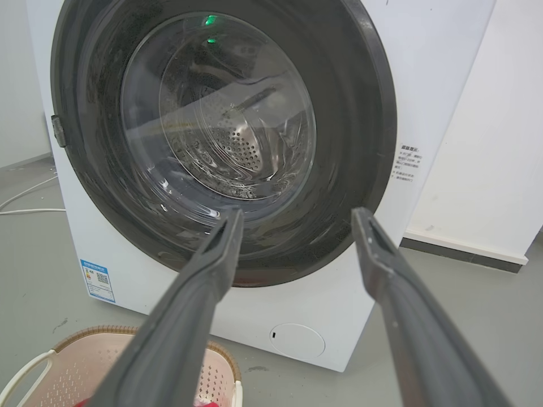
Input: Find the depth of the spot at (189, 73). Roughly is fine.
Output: 43 cm
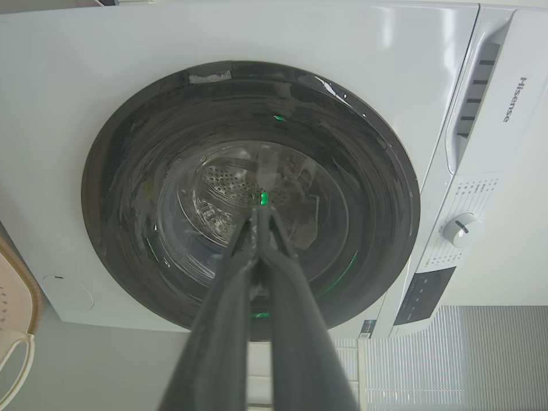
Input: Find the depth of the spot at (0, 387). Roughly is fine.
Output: 37 cm
